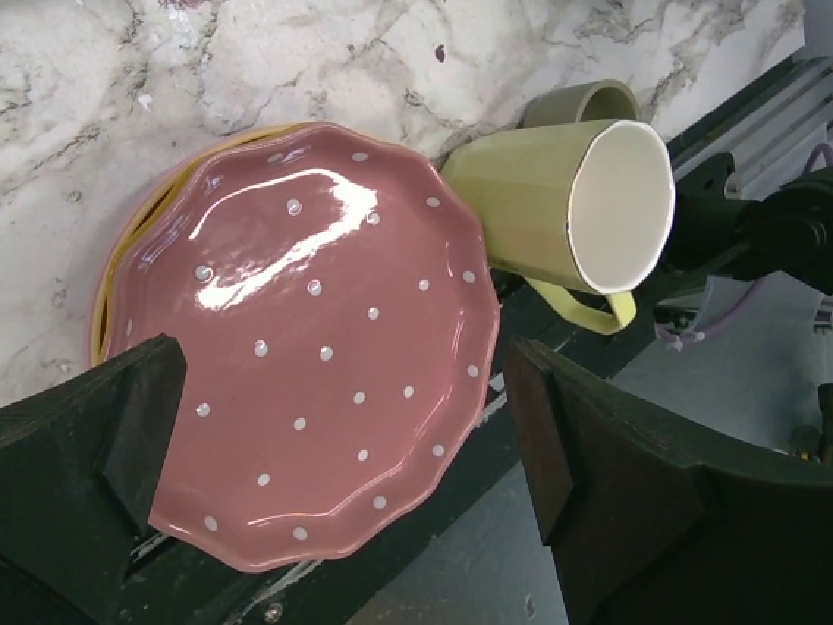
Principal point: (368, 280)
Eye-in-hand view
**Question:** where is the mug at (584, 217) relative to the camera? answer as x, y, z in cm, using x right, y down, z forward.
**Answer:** (11.0, -3.2, 29.2)

